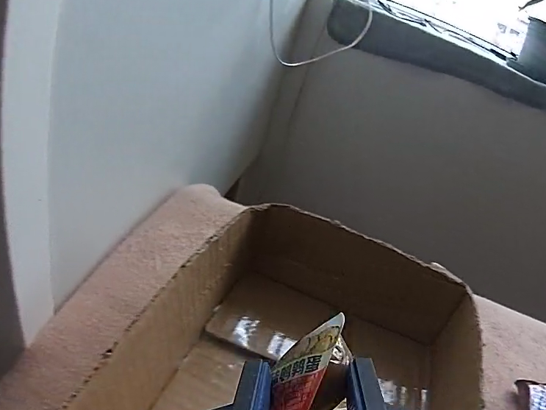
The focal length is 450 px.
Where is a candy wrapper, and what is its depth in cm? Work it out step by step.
Position in the image: (310, 372)
Opposite edges: (277, 361), (331, 408)
Apparent span = √((331 - 277)² + (408 - 361)²) = 72 px
Physical span ≈ 2.0 cm
Distance = focal length · physical span / apparent span = 450 · 2.0 / 72 = 12.5 cm
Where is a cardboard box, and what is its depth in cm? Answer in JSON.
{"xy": [278, 269], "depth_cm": 33.9}
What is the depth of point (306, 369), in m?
0.12
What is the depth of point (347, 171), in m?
0.83
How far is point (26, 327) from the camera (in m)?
0.22
